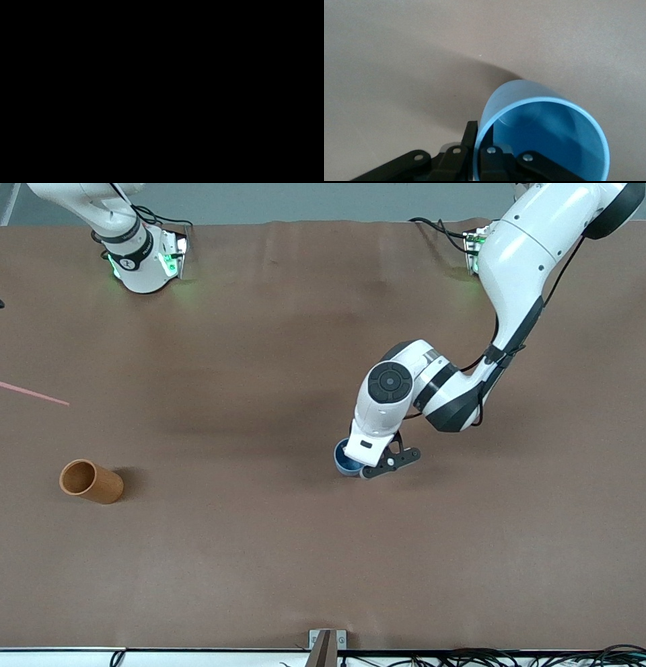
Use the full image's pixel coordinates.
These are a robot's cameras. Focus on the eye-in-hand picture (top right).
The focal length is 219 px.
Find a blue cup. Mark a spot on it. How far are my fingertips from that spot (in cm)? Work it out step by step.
Where the fingertips would meet: at (479, 143), depth ≈ 16.4 cm
Blue cup: at (548, 134), depth ≈ 18.9 cm
Forward = object depth - fingertip depth = 18.9 - 16.4 = 2.5 cm
Right of the fingertips ≈ 5.8 cm
Down from the fingertips ≈ 0.2 cm
Straight-line distance = sqrt(forward^2 + right^2 + down^2) = sqrt(2.5^2 + 5.8^2 + 0.2^2) = 6.3 cm
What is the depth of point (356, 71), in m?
0.206
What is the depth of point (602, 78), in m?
0.213
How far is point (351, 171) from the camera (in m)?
0.219
